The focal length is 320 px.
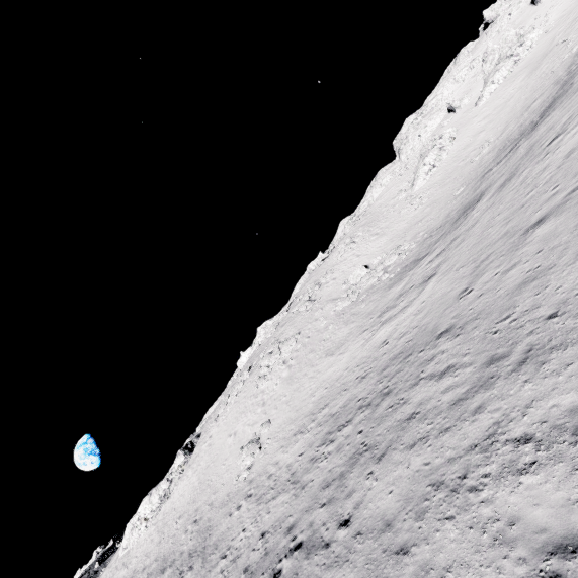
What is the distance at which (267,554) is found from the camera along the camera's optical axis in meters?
14.5

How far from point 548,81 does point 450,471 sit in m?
43.6

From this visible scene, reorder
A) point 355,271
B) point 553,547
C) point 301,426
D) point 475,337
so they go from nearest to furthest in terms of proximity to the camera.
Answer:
1. point 553,547
2. point 475,337
3. point 301,426
4. point 355,271

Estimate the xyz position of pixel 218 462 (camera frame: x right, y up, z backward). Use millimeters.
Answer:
(-7139, -17583, -33310)

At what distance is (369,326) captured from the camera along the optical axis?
1047 inches

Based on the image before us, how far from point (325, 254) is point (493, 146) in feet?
91.3

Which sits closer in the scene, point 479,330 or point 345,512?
point 345,512

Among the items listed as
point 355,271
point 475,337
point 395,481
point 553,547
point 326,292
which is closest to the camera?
point 553,547

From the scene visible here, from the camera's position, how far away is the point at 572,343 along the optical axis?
8.37m

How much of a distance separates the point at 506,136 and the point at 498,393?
35.7 metres

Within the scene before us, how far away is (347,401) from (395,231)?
28028mm

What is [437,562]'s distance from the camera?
23.2 feet

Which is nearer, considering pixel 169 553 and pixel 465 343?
pixel 465 343

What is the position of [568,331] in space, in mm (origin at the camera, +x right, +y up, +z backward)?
(7626, -1149, -8763)

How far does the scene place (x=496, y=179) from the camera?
25.8 meters

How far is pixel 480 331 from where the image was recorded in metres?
12.3

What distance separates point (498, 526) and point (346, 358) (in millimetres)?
19224

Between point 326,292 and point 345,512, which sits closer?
point 345,512

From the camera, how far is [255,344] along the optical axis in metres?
58.4

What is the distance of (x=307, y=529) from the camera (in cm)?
1290

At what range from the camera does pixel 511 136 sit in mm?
32205

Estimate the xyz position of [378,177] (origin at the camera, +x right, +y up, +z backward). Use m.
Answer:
(19.73, 24.54, -70.63)

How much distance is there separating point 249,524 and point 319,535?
931cm
